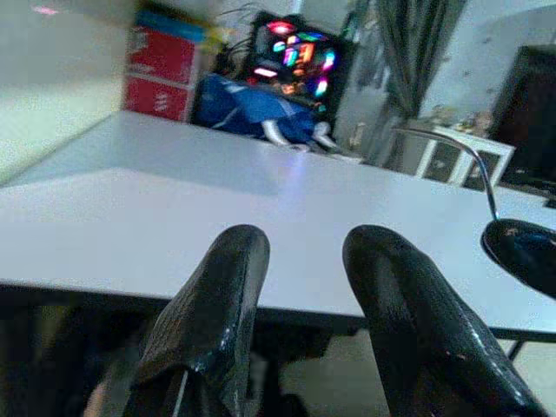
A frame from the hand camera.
distance from the spot at pixel (204, 141) to the spot at pixel (238, 281) (millimeters) = 732
the spot at pixel (270, 125)–the spot at pixel (43, 142) distance (millimeters) = 557
depth of the spot at pixel (270, 125) (millimeters) = 904
